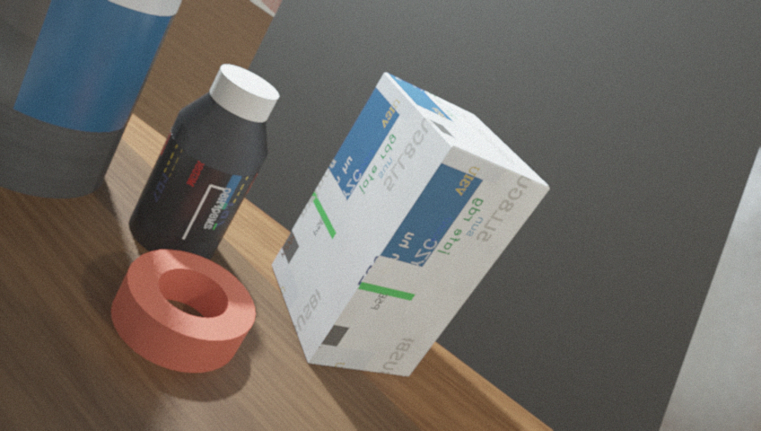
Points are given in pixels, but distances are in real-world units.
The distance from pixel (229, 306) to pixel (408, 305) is 9 centimeters.
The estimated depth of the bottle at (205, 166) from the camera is 30 centimeters.
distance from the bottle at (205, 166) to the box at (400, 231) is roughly 10 centimeters
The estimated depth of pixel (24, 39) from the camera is 27 centimeters.
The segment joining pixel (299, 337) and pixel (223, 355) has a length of 6 centimeters.
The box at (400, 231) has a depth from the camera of 28 centimeters.
